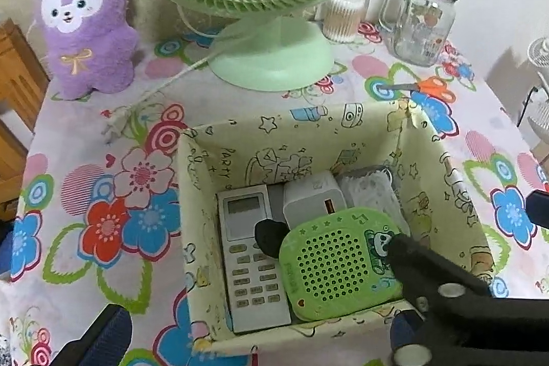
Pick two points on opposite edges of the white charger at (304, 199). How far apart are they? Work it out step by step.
Real span ≈ 4.6 cm
Opposite edges: (282, 209), (339, 186)
Apparent span = √((339 - 282)² + (209 - 186)²) = 61 px
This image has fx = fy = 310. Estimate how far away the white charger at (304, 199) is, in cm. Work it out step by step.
Depth = focal length × real span / apparent span = 310 × 4.6 / 61 = 23.4 cm
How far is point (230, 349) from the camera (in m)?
0.152
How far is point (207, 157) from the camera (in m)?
0.236
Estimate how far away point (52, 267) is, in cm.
27.0
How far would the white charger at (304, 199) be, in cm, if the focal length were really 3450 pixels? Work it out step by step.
Depth = focal length × real span / apparent span = 3450 × 4.6 / 61 = 260.2 cm
